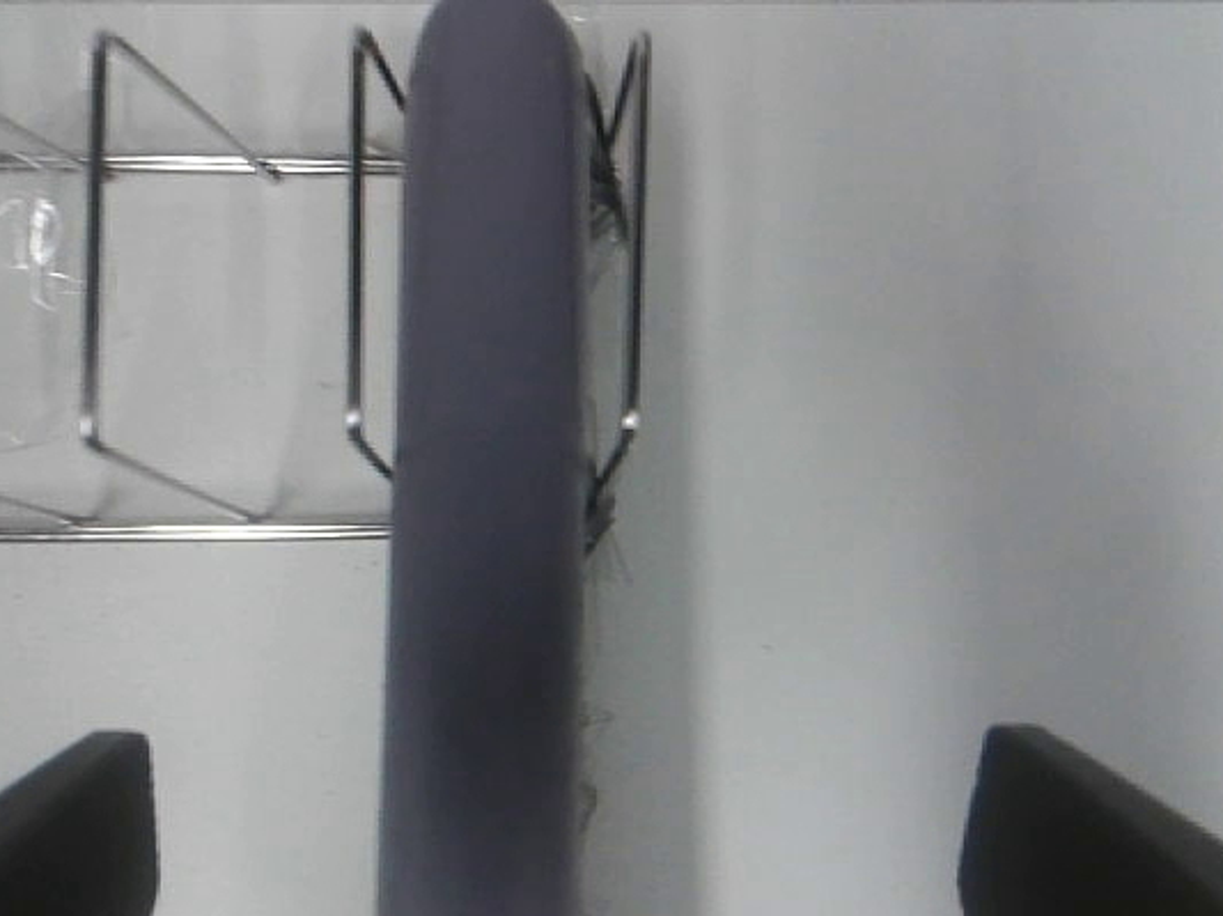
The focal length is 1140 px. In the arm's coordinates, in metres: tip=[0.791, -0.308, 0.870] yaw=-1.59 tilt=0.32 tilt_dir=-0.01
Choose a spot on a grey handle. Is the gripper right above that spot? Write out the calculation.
Grey handle: pixel (485, 577)
Going straight down, the gripper lands at: (556, 735)
Offset right in the image ≈ -0.009 m
Offset up in the image ≈ 0.021 m
Image right, in the arm's axes = (cos(yaw), sin(yaw)) = (cos(-1.59), sin(-1.59)) = (-0.019, -1.000)
Image up, in the arm's axes = (-sin(yaw), cos(yaw)) = (1.000, -0.019)
Move = offset right × image right + offset up × image up = -0.009 × (-0.019, -1.000) + 0.021 × (1.000, -0.019) = (0.021, 0.009) m
New position = tip + move = (0.791, -0.308) + (0.021, 0.009) = (0.812, -0.299) m
Length of the move = √(0.021² + 0.009²) = 0.023 m
Lined up (within 0.02 m)? 0.023 ≥ 0.02, so no
